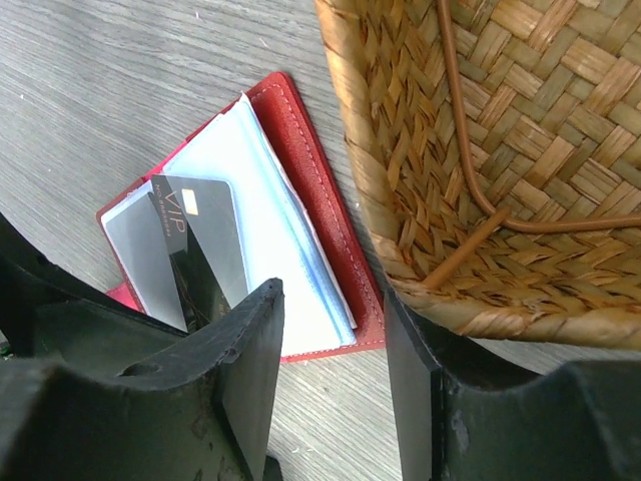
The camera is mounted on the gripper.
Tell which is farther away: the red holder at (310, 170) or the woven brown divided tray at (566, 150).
red holder
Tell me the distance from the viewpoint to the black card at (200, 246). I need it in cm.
19.2
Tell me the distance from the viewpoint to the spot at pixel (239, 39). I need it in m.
0.159
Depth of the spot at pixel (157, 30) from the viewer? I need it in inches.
7.2
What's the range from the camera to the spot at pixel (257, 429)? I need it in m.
0.102
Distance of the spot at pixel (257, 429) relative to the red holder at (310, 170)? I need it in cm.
8.6
